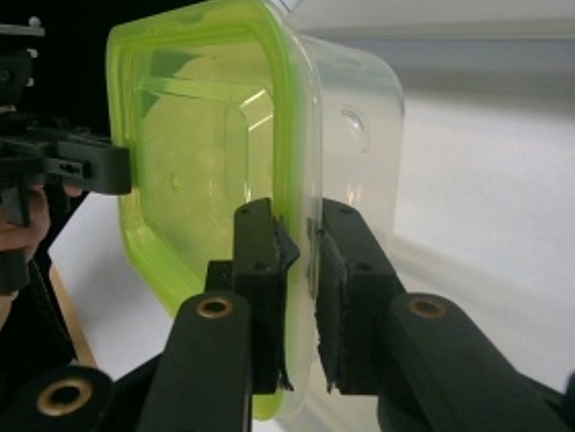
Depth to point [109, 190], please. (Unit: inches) 8.4in
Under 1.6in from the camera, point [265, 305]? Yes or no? no
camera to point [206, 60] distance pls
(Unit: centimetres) 17.7cm
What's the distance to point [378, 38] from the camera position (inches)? 11.7in
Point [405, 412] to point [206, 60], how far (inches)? 5.9in
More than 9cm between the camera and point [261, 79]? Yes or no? yes
